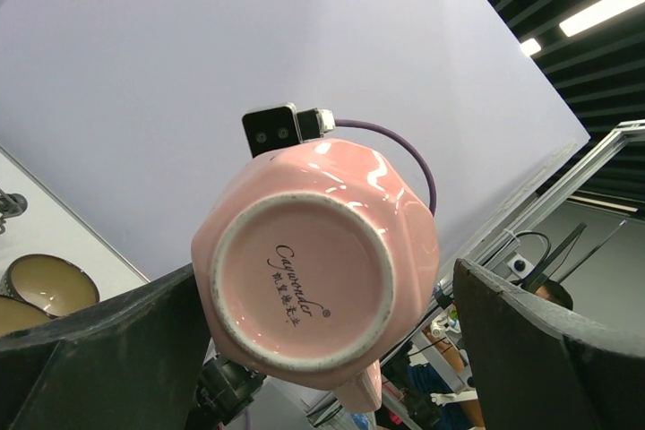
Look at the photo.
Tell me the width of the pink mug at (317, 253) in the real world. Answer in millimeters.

61 mm.

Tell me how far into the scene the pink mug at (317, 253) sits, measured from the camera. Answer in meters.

0.096 m.

